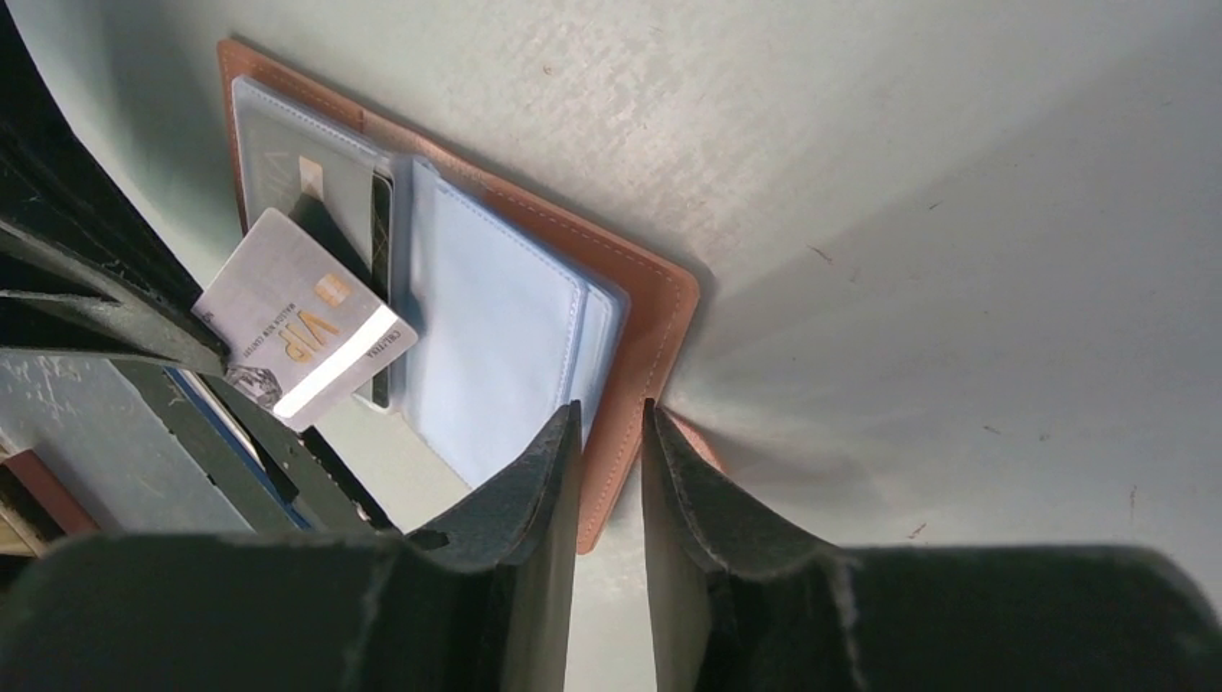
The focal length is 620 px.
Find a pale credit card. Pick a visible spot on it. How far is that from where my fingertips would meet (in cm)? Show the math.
Where the fingertips would meet: pixel (609, 417), depth ≈ 14.9 cm
Pale credit card: pixel (311, 332), depth ≈ 19.5 cm
Forward = object depth − fingertip depth = 19.5 − 14.9 = 4.6 cm
Right of the fingertips ≈ -9.4 cm
Down from the fingertips ≈ -2.1 cm
Distance = √(forward² + right² + down²) = √(4.6² + (-9.4)² + (-2.1)²) = 10.7 cm
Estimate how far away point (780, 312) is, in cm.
13.5
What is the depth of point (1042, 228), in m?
0.104
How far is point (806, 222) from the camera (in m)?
0.123
